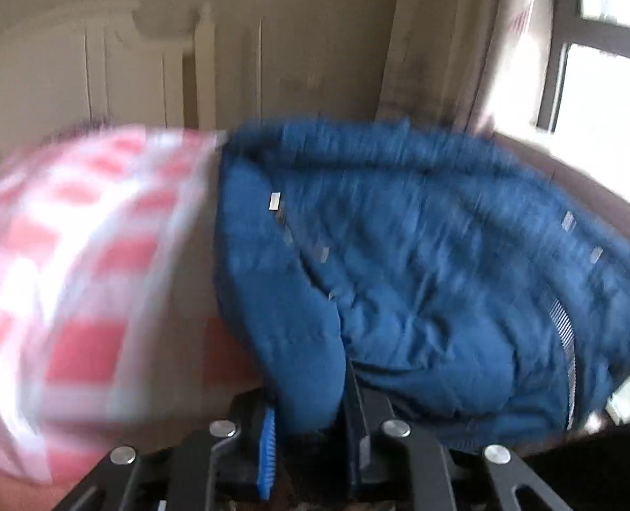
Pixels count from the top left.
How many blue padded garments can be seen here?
There is one blue padded garment.
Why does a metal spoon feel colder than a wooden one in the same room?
Metal conducts heat away from your hand faster than wood does.
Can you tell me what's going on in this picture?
A black gripper is in front of a blue padded garment, with a red-and-white checked cover on the left and a bright window on the right.
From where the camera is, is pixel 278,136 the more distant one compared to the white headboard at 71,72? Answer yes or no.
No
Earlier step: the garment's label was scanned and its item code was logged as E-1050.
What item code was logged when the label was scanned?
The logged item code was E-1050.
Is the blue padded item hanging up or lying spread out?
Lying spread out
